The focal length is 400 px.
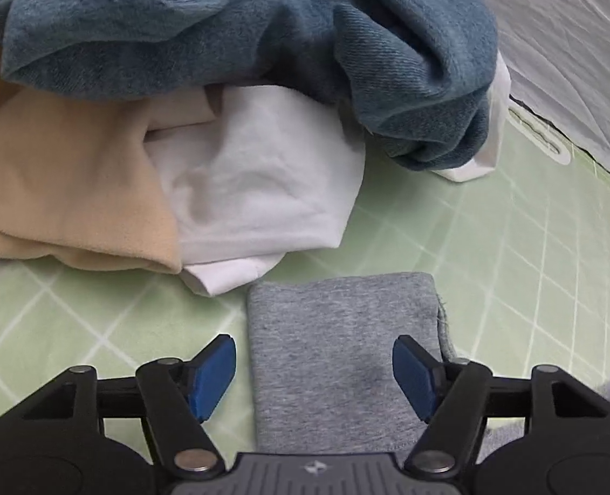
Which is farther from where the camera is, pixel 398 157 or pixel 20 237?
pixel 398 157

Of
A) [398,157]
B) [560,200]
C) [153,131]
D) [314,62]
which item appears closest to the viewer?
[314,62]

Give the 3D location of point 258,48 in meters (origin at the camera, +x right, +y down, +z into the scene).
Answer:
(-0.019, -0.079, 0.145)

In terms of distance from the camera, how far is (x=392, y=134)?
0.180 metres

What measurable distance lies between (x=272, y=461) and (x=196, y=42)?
0.133m

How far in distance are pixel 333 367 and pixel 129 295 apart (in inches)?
3.76

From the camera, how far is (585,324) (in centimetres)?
23.6

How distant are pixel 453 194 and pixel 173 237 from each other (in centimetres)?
19.3

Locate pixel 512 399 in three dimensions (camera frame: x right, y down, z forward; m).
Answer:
(0.052, 0.039, 0.086)

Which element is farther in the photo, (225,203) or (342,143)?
(342,143)

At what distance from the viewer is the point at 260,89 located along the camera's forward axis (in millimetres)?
157

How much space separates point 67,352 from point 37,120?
102 mm

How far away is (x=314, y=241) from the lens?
0.175 m

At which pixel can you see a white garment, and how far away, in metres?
(256, 191), 0.164 metres

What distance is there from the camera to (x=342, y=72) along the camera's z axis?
6.28 inches

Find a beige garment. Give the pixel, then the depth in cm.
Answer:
(18, 179), 14.6 cm

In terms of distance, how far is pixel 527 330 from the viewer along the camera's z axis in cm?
21.7

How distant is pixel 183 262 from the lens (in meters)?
0.165

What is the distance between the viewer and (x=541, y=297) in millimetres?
236
